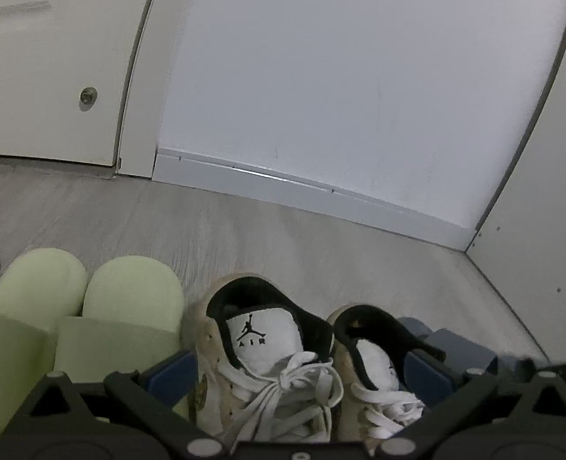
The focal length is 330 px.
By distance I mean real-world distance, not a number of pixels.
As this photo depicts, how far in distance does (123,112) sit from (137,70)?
0.235 ft

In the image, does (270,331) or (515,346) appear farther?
(515,346)

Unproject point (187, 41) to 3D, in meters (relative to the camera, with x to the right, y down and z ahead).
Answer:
(-0.143, -0.286, 0.423)

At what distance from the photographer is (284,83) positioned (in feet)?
1.609

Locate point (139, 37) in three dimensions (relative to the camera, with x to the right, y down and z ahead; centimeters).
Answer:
(-21.4, -29.5, 39.9)

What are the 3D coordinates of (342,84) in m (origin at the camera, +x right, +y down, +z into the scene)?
(0.095, -0.243, 0.505)

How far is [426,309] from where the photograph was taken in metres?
0.491

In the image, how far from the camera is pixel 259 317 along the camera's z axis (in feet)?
0.733

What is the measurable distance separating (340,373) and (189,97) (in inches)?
17.64

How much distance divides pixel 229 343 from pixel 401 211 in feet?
1.834

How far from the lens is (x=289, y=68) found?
47.7 centimetres

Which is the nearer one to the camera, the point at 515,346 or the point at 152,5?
the point at 152,5

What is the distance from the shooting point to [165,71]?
17.00 inches

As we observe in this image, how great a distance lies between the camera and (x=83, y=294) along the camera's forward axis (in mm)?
257

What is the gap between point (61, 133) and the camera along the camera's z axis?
0.448 metres

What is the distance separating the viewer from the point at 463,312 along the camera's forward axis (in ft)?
1.726

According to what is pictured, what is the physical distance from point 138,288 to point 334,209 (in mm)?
429

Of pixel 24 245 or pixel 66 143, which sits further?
pixel 66 143

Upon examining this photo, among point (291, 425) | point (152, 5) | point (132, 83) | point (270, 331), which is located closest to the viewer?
point (291, 425)

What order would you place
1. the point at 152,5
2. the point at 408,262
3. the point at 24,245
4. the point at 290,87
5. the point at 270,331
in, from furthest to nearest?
the point at 408,262 > the point at 290,87 > the point at 152,5 > the point at 24,245 > the point at 270,331

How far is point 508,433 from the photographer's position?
48 millimetres

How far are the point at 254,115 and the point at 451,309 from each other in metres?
0.472

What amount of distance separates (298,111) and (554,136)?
22.67 inches
